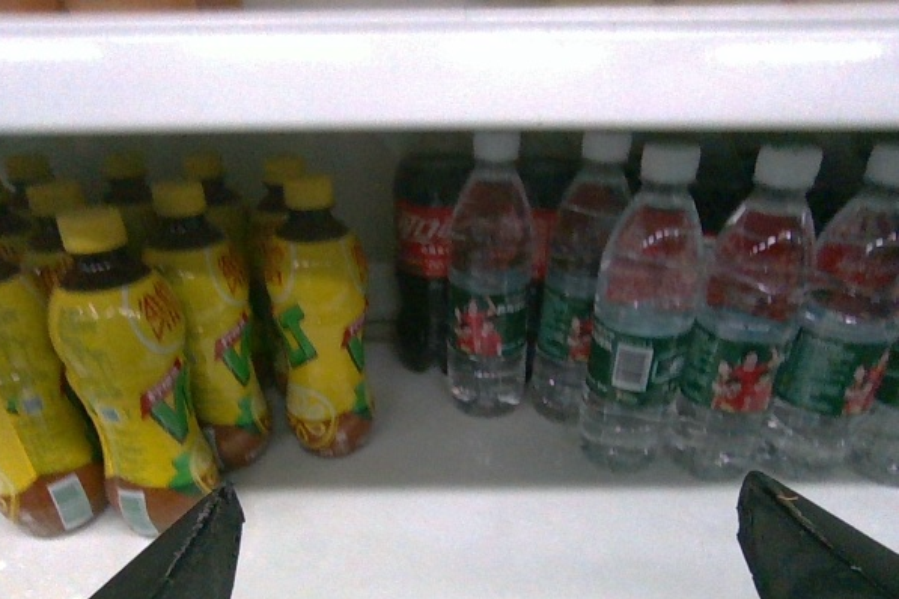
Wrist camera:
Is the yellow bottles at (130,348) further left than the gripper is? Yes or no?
Yes
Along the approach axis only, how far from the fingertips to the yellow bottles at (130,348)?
Approx. 0.204 metres
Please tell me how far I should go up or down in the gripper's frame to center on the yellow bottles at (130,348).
Down: 0.076 metres
